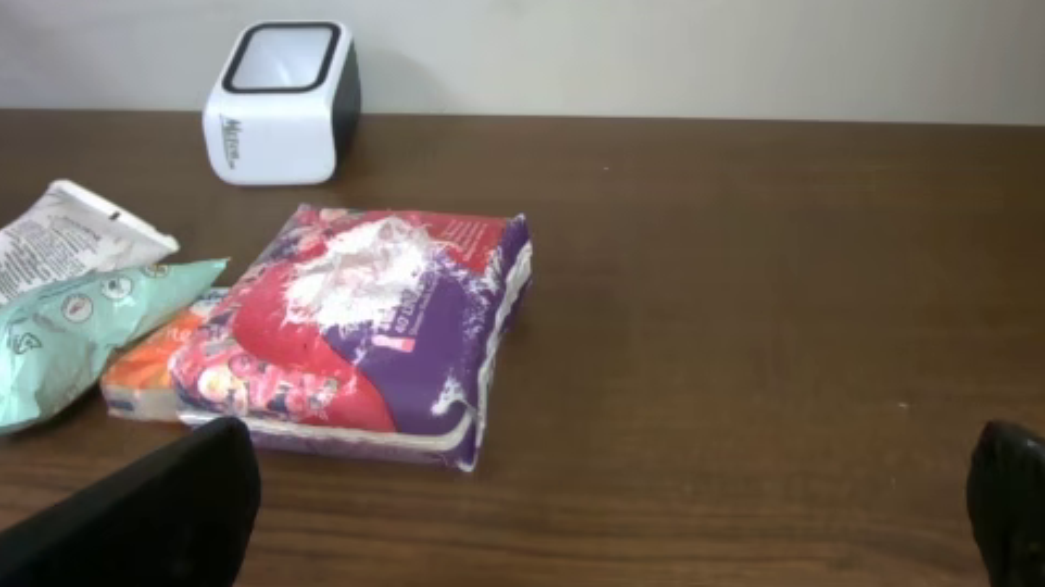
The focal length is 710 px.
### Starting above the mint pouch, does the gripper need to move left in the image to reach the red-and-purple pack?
No

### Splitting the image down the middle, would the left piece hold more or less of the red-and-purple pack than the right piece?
More

